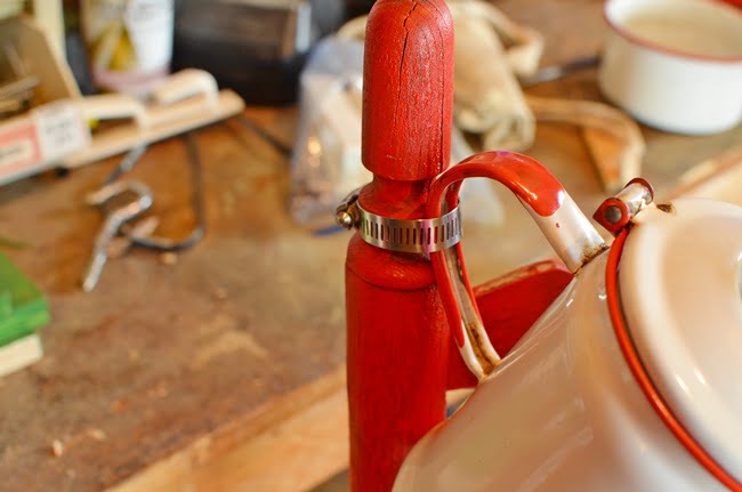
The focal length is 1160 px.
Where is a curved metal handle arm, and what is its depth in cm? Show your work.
Position in the image: (542, 211)
Opposite edges: (458, 346), (540, 163)
Span in pixels = √((540 - 458)² + (346 - 163)²) = 201 px
Actual span ≈ 7.2 cm
Depth = focal length × actual span / span in pixels = 1160 × 7.2 / 201 = 41.6 cm
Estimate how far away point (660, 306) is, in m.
0.369
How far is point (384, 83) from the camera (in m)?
0.432
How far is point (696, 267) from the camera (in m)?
0.376
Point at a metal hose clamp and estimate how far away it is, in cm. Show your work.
Position in the image: (401, 228)
Opposite edges: (336, 217), (460, 239)
Span in pixels = √((460 - 336)² + (239 - 217)²) = 126 px
Actual span ≈ 4.9 cm
Depth = focal length × actual span / span in pixels = 1160 × 4.9 / 126 = 45.1 cm
